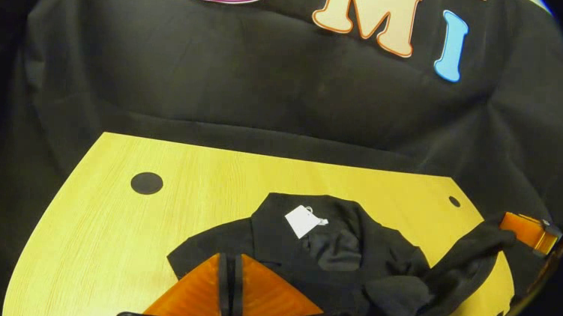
> Distance of the yellow wooden table at (106, 235) relative to the black garment at (346, 257) in cm? Leave out the unit.
32.6
> Answer this for the image: the yellow wooden table at (106, 235) closer to the camera than the black garment at (346, 257)?
Yes.
> How far away does the point at (94, 249) sit from the point where this was shot in cm? Leave out the unit.
19.6
> Taking 17 cm as the threshold, is the white tag at (303, 221) beyond it from the camera?
Yes.
